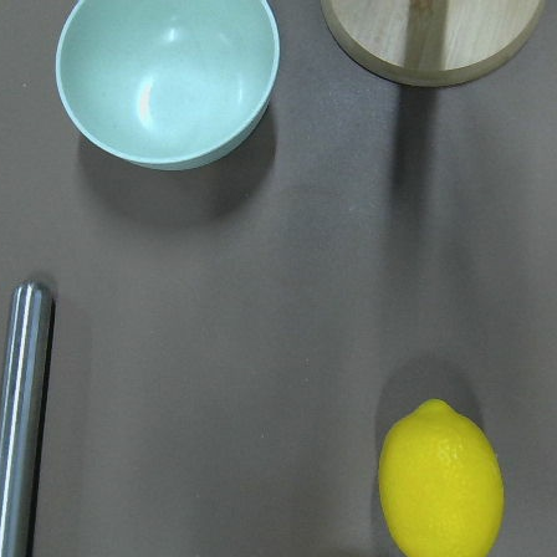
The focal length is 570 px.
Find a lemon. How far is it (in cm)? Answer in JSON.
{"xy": [441, 485], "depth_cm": 28.5}
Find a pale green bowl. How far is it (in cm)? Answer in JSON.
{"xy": [164, 81], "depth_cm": 39.3}
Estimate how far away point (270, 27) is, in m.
0.340
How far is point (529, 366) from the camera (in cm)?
35.0
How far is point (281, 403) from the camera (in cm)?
35.8
